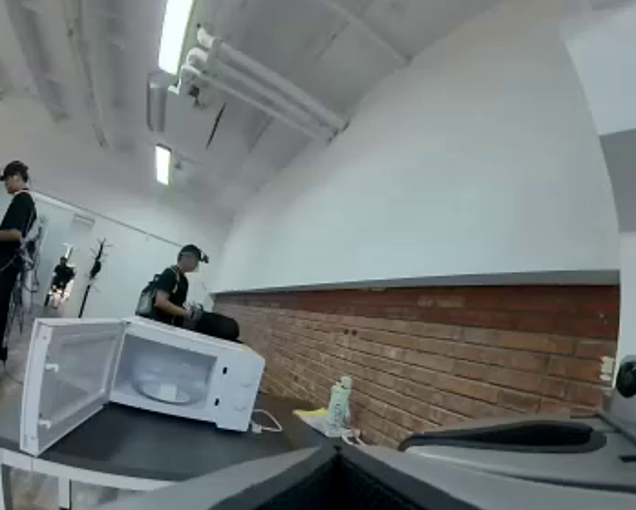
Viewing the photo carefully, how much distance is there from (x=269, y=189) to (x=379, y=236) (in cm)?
265.7

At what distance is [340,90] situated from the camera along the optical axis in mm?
2298

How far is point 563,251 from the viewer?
1.868 ft

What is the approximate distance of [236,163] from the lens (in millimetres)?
3830

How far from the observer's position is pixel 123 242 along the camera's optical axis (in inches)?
169.84

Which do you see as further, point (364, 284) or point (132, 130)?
point (132, 130)

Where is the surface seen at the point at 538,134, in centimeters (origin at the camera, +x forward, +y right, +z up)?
(75.4, 70.7, 43.0)

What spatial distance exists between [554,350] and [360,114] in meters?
2.051

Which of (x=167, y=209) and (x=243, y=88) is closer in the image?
(x=243, y=88)

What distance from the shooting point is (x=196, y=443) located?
59.1 centimetres

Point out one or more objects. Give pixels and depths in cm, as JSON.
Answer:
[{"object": "microwave", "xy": [150, 373], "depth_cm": 89.5}]

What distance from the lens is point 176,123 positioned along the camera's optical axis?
2.780m

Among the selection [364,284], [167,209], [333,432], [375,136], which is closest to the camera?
[333,432]

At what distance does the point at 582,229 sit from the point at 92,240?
566.9cm

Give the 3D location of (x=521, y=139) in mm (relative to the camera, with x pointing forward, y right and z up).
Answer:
(806, 679, 422)

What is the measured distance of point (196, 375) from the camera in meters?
0.964

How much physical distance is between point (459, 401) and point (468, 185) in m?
0.759

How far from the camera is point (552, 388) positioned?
0.542m
